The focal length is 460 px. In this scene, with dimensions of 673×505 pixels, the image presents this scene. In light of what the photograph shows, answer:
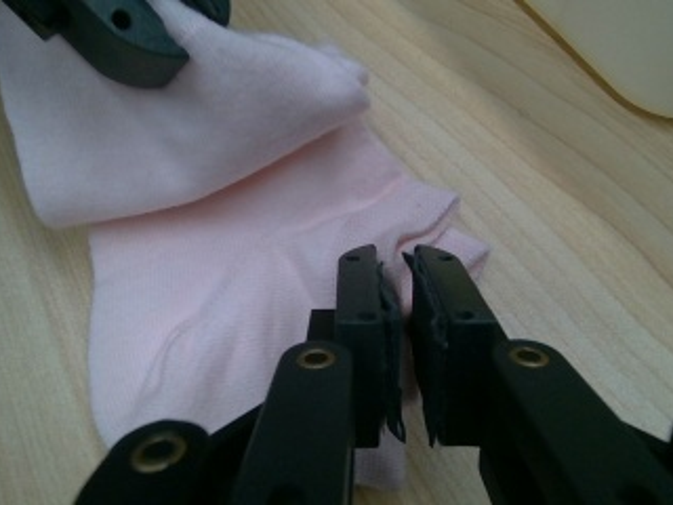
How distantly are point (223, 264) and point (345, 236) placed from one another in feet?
0.10

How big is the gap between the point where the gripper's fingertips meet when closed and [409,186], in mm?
25

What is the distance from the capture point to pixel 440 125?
14.6 centimetres

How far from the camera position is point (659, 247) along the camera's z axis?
0.415ft

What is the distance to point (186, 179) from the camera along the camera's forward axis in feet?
0.33

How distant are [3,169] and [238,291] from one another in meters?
0.09

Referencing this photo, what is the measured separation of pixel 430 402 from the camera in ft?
0.23

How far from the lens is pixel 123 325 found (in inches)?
4.07

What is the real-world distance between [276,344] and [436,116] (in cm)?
9.3

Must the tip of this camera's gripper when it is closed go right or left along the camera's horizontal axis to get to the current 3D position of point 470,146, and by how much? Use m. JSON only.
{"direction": "right", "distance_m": 0.029}

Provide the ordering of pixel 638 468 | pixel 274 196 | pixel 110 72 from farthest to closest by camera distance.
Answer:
pixel 274 196 > pixel 110 72 > pixel 638 468

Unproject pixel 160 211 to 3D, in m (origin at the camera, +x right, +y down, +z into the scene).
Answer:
(-0.043, -0.010, 0.113)

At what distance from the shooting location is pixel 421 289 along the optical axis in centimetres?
7.8

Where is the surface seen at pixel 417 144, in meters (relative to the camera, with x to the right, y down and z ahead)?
(0.026, -0.034, 0.143)

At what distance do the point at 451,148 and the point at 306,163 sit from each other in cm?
5.2

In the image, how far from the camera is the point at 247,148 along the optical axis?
0.10 meters

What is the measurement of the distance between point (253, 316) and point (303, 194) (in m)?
0.03

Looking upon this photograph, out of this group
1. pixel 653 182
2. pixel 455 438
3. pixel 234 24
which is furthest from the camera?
pixel 234 24

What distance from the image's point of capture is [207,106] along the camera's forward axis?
9.0 centimetres

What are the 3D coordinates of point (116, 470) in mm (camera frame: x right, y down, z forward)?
(-23, 23, 48)

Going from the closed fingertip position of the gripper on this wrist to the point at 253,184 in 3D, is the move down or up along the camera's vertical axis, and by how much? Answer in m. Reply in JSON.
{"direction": "up", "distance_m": 0.024}

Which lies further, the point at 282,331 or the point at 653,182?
the point at 653,182

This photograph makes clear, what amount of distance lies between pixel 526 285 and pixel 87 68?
0.386 ft

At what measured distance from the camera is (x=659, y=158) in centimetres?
14.0

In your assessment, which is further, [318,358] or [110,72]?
[110,72]

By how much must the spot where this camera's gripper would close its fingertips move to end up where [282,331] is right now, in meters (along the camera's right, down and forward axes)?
(-0.025, 0.010, -0.014)
